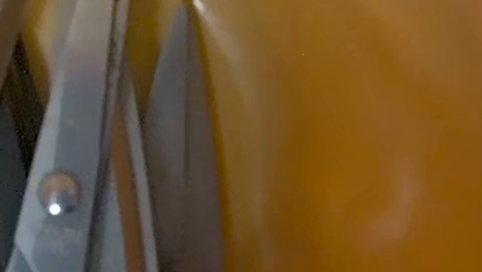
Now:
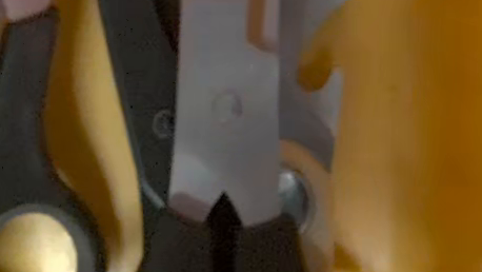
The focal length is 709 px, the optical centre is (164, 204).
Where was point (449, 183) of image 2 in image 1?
out of view
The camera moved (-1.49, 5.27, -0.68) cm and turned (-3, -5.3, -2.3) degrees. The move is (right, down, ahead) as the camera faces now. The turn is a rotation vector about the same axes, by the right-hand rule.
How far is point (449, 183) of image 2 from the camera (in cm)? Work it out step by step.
Match in image 1: out of view, so can't triangulate
Depth by eye ≈ 12.3 cm
